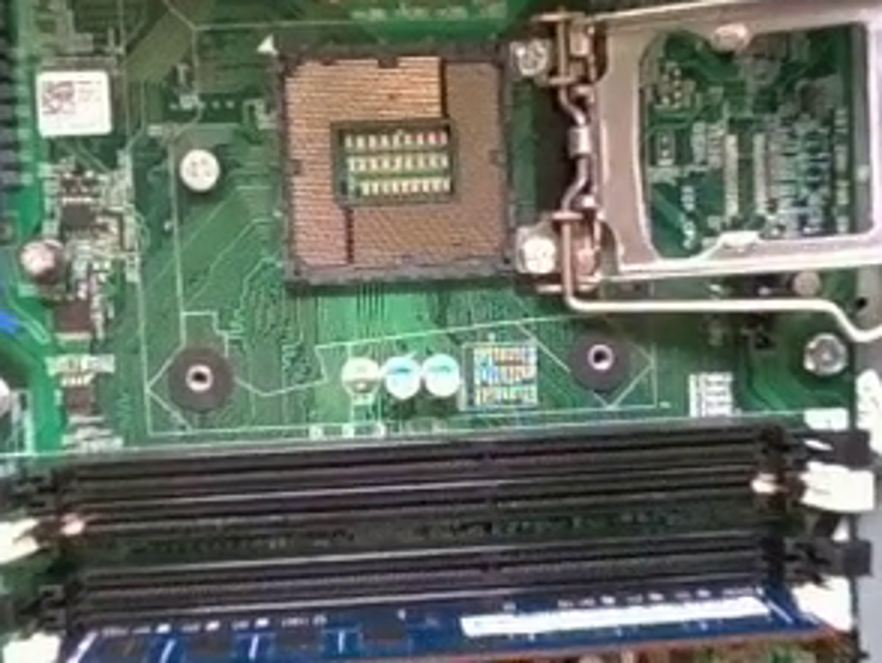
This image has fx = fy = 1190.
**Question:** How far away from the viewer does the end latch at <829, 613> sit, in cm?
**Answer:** 21.2 cm

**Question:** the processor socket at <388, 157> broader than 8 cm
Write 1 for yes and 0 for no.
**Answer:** 0

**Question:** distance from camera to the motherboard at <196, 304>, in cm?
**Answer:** 21.8 cm

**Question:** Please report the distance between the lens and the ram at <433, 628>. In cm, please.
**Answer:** 21.0 cm

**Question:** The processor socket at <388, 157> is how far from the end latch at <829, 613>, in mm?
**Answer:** 114 mm

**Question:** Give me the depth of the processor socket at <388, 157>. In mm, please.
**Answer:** 216 mm

